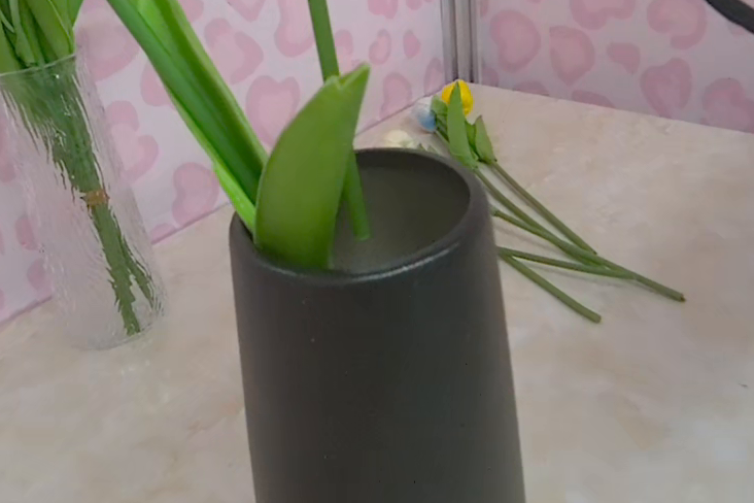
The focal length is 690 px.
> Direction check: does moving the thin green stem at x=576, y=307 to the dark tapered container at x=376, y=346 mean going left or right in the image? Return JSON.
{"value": "left"}
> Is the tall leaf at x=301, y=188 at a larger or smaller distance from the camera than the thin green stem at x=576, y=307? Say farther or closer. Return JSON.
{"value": "closer"}
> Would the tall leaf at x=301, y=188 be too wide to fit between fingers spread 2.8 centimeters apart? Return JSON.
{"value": false}
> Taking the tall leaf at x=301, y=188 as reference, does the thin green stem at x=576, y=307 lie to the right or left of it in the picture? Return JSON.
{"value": "right"}
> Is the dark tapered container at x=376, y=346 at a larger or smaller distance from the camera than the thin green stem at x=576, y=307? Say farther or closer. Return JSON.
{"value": "closer"}
